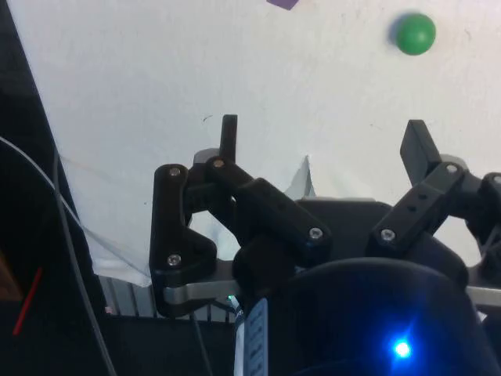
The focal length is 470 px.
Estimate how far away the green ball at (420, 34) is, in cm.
48.2
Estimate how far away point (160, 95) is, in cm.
63.5
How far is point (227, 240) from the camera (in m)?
0.845
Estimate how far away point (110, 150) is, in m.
0.712
